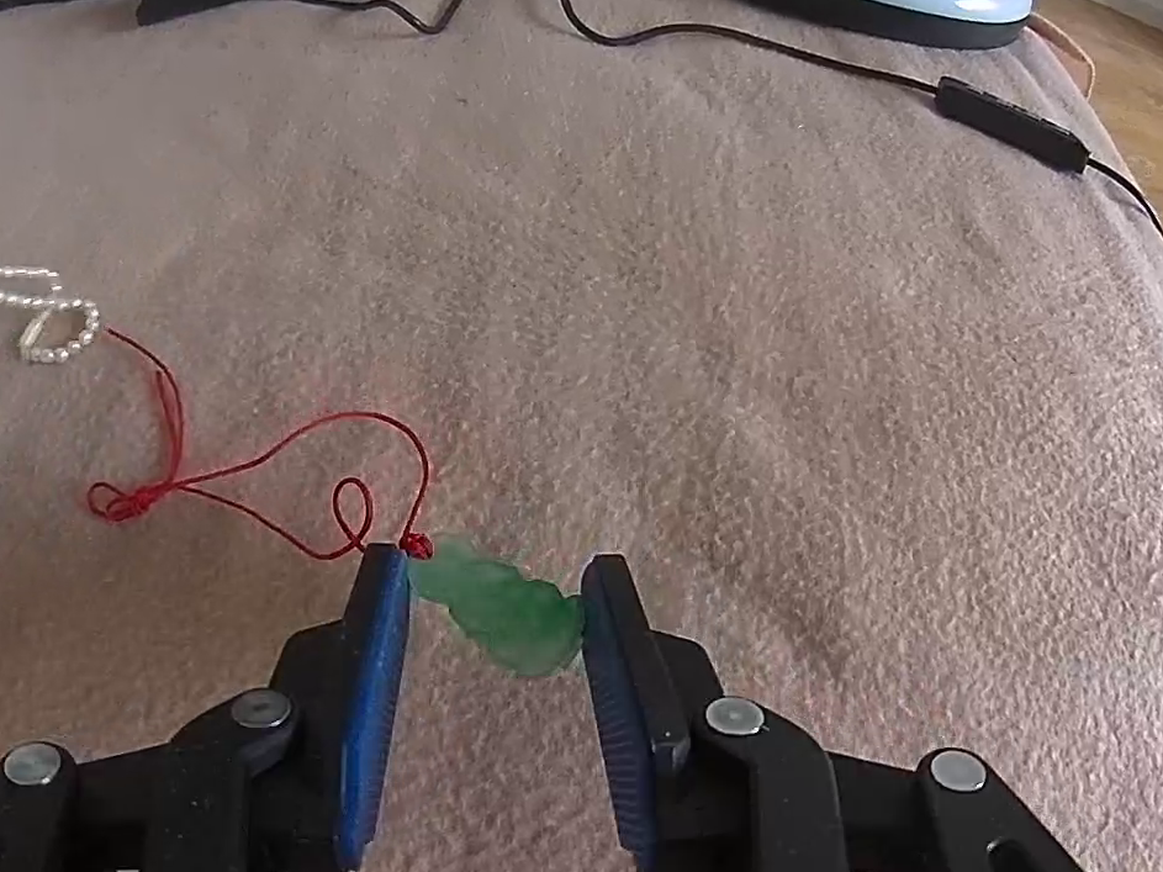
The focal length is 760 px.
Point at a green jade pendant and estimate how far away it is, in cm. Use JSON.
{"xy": [505, 603], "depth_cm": 11.7}
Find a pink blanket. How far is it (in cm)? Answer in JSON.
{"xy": [727, 317], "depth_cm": 18.6}
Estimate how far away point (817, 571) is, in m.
0.14
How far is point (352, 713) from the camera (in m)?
0.08
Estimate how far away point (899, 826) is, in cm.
6.1
